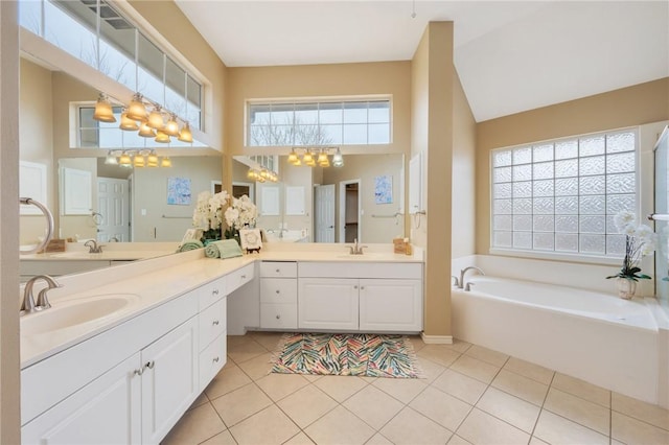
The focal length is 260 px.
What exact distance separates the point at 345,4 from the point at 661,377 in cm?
345

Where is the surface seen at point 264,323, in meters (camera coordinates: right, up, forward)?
(-0.68, -0.99, 2.54)

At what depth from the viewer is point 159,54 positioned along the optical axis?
214 cm

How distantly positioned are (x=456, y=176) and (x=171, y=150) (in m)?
2.93

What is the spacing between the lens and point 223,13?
2234 mm

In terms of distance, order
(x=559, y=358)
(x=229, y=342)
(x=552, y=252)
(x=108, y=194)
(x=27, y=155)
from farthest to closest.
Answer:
(x=552, y=252), (x=229, y=342), (x=559, y=358), (x=108, y=194), (x=27, y=155)

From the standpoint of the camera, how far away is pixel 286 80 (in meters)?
2.99

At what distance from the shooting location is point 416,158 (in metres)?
2.59

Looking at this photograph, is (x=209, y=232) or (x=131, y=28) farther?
(x=209, y=232)

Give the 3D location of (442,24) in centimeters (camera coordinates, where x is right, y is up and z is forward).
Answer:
(98, 180, 234)

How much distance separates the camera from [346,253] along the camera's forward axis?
2953 mm

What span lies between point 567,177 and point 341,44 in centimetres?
285

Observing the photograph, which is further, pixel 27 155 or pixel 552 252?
pixel 552 252

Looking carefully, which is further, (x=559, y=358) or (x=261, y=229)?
(x=261, y=229)

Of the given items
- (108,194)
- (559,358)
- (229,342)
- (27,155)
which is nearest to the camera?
(27,155)

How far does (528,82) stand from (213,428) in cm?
401

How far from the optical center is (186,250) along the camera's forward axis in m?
2.34

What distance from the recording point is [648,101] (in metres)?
2.35

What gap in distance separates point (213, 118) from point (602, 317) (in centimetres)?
386

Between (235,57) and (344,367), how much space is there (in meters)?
3.28

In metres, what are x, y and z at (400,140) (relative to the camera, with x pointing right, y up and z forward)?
(0.76, 0.94, 2.95)

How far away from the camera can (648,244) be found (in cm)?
217

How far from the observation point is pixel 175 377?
1.34 metres
